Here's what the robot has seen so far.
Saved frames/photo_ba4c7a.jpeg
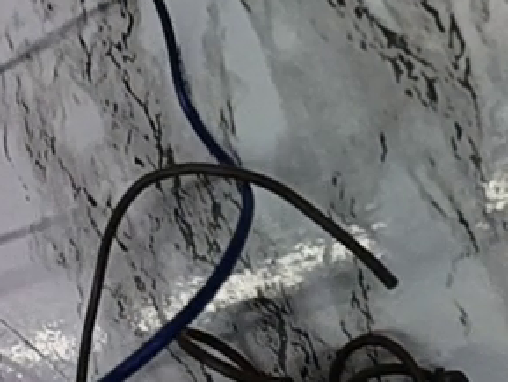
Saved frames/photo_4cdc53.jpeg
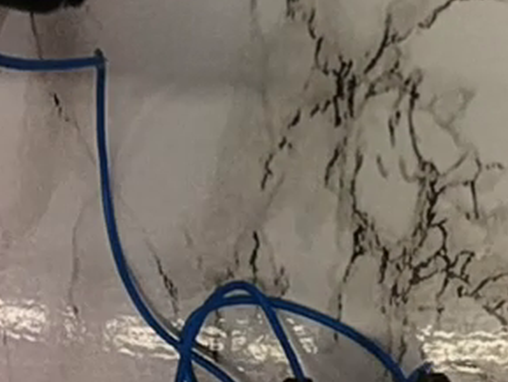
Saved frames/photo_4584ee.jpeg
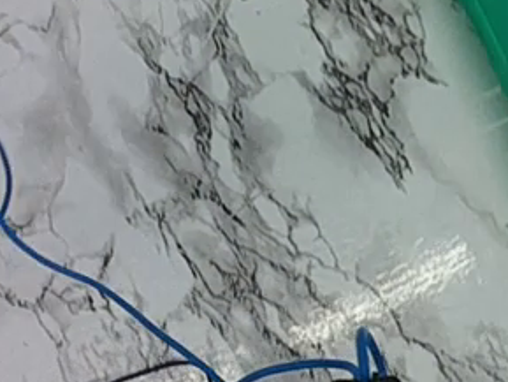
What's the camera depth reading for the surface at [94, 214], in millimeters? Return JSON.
{"result_mm": 271}
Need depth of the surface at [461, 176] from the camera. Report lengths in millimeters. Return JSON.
{"result_mm": 272}
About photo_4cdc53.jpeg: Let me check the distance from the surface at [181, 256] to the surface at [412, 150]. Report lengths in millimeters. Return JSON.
{"result_mm": 56}
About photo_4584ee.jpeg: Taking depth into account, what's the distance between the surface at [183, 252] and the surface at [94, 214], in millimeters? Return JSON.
{"result_mm": 45}
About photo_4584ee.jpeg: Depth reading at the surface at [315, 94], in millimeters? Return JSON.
{"result_mm": 283}
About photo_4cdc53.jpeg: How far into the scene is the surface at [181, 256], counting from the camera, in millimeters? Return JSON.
{"result_mm": 135}
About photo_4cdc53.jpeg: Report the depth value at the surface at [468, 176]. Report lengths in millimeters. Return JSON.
{"result_mm": 126}
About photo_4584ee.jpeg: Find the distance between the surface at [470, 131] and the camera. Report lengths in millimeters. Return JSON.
{"result_mm": 278}
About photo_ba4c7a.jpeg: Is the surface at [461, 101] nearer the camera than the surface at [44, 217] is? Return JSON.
{"result": true}
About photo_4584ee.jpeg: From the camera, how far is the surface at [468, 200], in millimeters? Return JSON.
{"result_mm": 270}
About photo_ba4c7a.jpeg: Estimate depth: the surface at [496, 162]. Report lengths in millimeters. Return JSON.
{"result_mm": 99}
